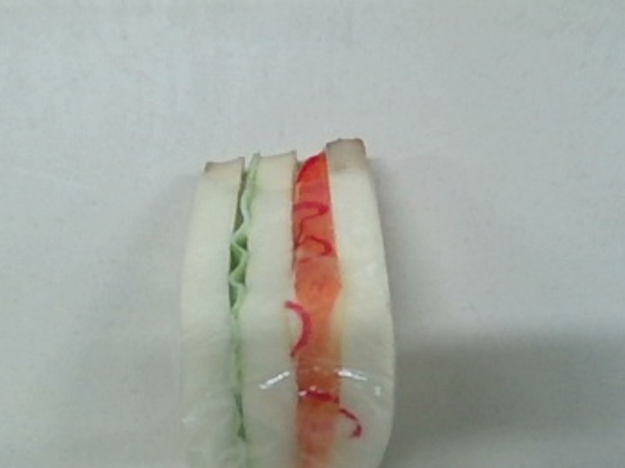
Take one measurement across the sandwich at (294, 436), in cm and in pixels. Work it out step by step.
Actual size ≈ 4.0 cm
Edges: (187, 440), (391, 433)
Apparent size = sqrt((391 - 187)^2 + (440 - 433)^2) = 204 px
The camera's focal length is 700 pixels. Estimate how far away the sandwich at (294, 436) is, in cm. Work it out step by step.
Distance = focal length * actual size / apparent size = 700 * 4.0 / 204 = 13.7 cm
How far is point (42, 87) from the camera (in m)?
0.203
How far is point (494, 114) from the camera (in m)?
0.209
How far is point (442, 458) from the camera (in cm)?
21.8
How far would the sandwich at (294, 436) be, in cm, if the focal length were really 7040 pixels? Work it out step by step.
Distance = focal length * actual size / apparent size = 7040 * 4.0 / 204 = 138.0 cm
